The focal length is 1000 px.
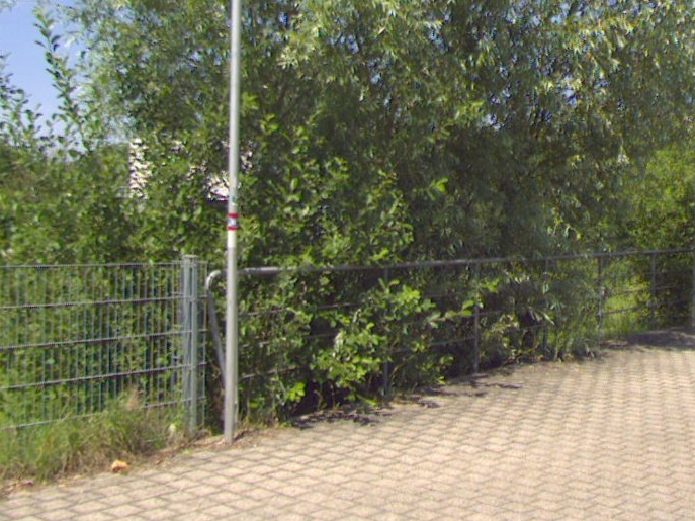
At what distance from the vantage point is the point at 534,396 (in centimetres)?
783

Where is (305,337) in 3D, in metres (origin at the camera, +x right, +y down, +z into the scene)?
(-0.29, 0.52, 7.18)

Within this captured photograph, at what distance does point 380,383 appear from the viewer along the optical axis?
319 inches

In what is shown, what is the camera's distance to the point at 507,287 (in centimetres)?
945

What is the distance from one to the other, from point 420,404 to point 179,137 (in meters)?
2.55

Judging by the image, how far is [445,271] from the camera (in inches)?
338

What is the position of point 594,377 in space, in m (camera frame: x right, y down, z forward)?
(2.19, 1.00, 8.74)

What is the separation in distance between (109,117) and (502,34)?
11.6ft

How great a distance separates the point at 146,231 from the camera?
767cm

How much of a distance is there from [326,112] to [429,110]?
125 cm

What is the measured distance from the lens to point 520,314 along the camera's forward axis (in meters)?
9.92

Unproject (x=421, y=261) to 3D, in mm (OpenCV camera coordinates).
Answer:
(612, 4, 8234)

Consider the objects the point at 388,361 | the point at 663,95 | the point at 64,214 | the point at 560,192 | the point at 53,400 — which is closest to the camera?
the point at 53,400

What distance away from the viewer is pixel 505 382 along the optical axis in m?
8.37

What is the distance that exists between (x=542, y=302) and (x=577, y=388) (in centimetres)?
209

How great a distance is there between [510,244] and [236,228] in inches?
172

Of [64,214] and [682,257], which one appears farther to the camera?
[682,257]

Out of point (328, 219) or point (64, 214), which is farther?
point (328, 219)

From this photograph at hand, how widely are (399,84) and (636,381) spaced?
127 inches

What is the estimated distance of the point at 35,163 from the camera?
763 cm

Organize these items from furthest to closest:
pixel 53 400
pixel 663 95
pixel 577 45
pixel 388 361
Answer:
pixel 663 95 → pixel 577 45 → pixel 388 361 → pixel 53 400

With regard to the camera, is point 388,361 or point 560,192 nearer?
point 388,361

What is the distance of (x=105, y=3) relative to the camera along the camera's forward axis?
7366 millimetres
